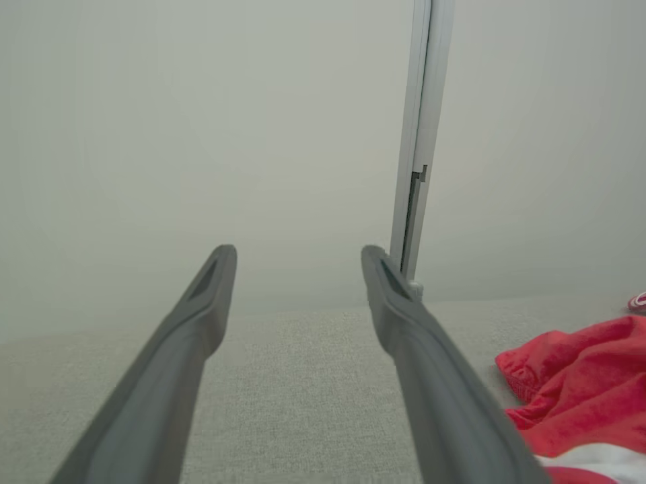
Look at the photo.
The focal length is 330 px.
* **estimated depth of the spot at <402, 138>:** 0.62 metres
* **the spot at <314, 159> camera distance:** 0.62 metres
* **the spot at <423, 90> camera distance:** 0.60 metres
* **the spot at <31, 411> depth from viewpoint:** 0.28 metres
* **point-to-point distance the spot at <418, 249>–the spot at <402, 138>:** 0.24 metres
